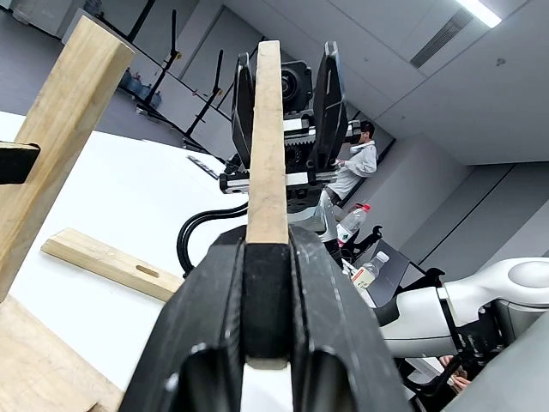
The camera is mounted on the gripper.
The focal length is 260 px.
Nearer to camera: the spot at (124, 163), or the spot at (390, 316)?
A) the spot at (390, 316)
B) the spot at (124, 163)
A
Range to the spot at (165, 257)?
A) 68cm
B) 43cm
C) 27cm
B
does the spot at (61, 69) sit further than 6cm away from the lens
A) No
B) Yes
B
